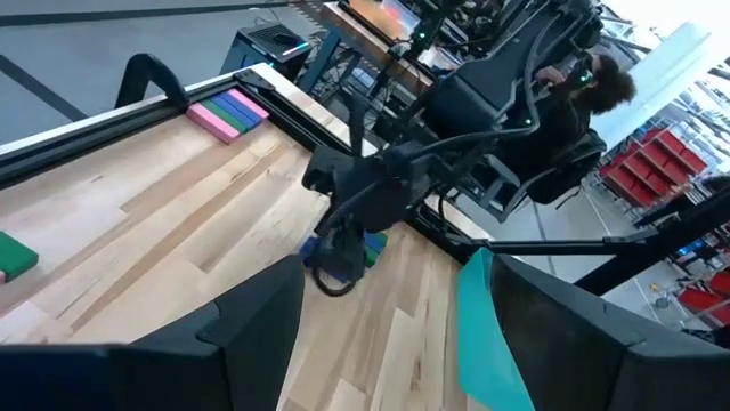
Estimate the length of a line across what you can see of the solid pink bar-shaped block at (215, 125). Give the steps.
Actual size ≈ 7.8 cm
Edge pixels: (190, 107), (235, 140)
Apparent size = sqrt((235 - 190)^2 + (140 - 107)^2) = 56 px
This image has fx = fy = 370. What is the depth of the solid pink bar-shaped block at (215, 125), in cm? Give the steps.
Distance from the camera = focal length * actual size / apparent size = 370 * 7.8 / 56 = 51.5 cm
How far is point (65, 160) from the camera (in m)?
0.377
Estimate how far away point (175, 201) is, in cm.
42.5
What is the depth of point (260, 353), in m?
0.073
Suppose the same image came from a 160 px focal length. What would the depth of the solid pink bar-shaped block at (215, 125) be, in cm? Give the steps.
Distance from the camera = focal length * actual size / apparent size = 160 * 7.8 / 56 = 22.3 cm
